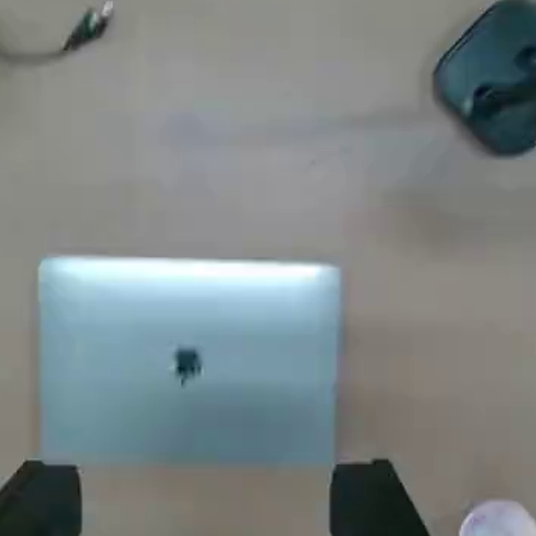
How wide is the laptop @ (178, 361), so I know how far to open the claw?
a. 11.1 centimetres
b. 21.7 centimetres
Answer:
b. 21.7 centimetres
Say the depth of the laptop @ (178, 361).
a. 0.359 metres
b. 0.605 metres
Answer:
b. 0.605 metres
